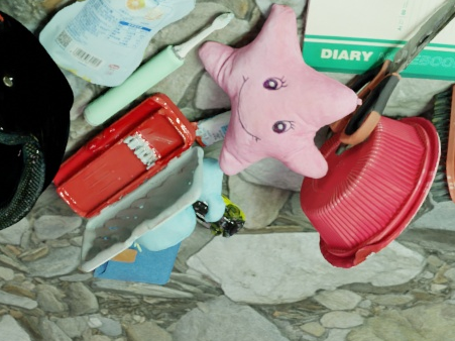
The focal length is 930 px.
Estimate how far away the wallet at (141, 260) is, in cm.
121.8
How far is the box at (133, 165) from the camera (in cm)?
108.1
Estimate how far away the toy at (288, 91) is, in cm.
99.7
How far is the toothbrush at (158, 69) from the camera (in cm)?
102.3
